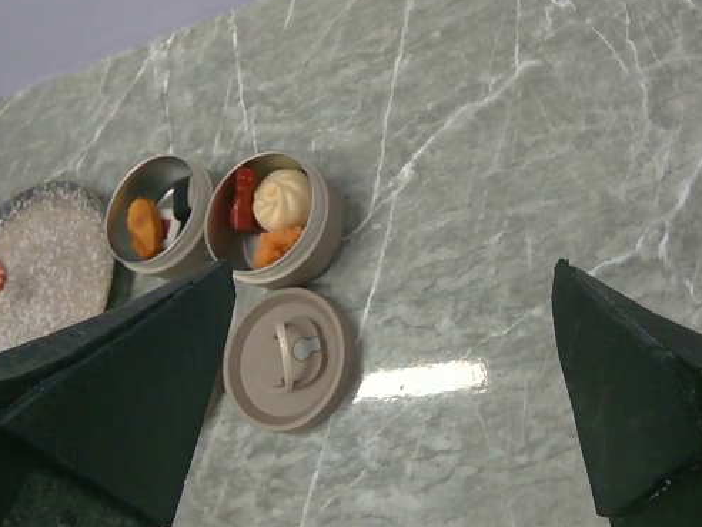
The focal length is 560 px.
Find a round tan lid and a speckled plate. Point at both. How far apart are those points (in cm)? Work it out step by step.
Round tan lid: pixel (291, 352), depth ≈ 44.9 cm
Speckled plate: pixel (44, 234), depth ≈ 62.7 cm
Difference across the image ≈ 32.9 cm
Depth difference = 62.7 - 44.9 = 17.8 cm
Distance = sqrt(difference across the image^2 + depth difference^2) = sqrt(32.9^2 + 17.8^2) = 37.4 cm
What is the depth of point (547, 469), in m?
0.373
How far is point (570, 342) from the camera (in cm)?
13.1
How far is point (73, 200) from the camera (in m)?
0.620
